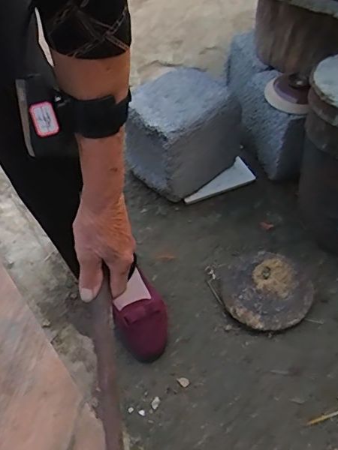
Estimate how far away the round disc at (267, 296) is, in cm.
85.0
